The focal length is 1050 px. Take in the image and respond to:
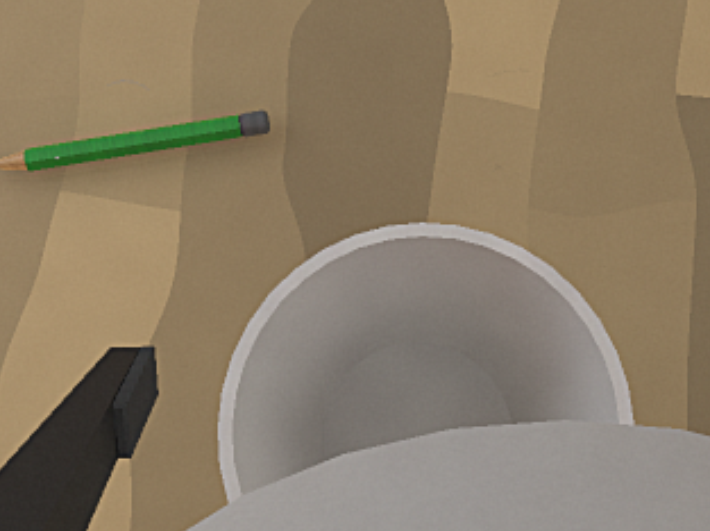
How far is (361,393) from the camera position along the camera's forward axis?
12.04 inches

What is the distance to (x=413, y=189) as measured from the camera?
0.32m

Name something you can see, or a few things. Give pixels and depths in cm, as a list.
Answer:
- pencil (134, 141): 32.0 cm
- cup (409, 352): 30.8 cm

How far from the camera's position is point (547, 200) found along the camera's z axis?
319mm

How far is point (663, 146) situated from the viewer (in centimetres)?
32.0

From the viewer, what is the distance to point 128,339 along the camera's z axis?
1.036ft

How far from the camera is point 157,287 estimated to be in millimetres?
318

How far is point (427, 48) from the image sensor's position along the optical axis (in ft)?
1.08

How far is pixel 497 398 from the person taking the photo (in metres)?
0.30
